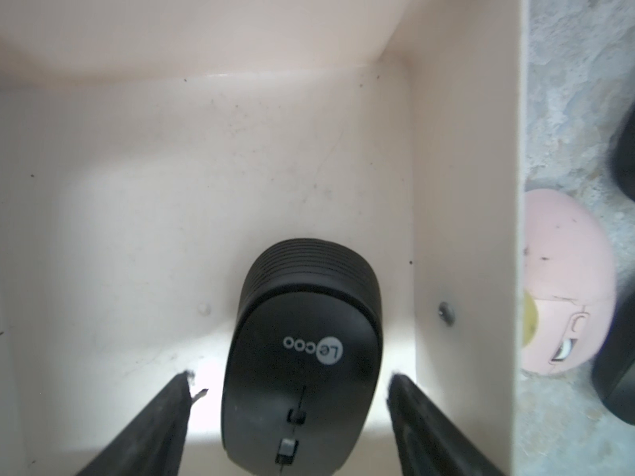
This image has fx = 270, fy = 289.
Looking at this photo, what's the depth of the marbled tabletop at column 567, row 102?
About 17 centimeters.

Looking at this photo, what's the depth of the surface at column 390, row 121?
About 13 centimeters.

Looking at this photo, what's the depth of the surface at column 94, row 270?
About 12 centimeters.

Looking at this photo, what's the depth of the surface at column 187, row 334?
About 13 centimeters.

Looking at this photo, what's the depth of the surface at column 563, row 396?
About 19 centimeters.

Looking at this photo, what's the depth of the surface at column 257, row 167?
About 12 centimeters.

